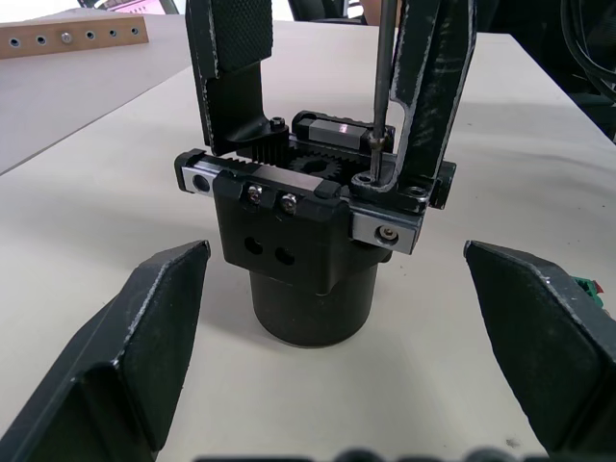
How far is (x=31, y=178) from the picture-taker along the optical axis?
0.737 ft

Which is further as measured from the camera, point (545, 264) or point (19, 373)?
point (19, 373)

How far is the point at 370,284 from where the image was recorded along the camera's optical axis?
13.0 cm

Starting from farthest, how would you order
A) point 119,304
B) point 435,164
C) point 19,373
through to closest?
1. point 19,373
2. point 435,164
3. point 119,304

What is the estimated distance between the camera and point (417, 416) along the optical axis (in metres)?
0.111

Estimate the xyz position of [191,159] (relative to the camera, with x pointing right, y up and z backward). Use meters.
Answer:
(-0.035, 0.021, -0.116)

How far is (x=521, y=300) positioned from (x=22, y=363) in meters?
0.153

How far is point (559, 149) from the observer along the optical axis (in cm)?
25.5

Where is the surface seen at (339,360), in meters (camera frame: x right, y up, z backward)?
(0.012, -0.045, -0.127)

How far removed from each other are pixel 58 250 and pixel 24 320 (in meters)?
0.040

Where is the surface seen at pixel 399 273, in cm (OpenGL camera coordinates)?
(4.0, -1.9, -15.9)

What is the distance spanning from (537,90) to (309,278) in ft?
1.205

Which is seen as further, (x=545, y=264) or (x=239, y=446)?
(x=239, y=446)

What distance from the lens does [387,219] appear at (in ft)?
0.305

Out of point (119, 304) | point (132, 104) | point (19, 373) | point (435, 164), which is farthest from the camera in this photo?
point (132, 104)

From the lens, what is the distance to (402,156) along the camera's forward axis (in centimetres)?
9.0

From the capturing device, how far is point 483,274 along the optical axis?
9.0 centimetres

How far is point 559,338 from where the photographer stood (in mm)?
64

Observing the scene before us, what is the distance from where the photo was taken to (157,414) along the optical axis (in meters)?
0.067

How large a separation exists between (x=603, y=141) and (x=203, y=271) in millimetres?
301

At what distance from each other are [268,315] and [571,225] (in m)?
0.159

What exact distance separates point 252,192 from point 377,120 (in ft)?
0.118
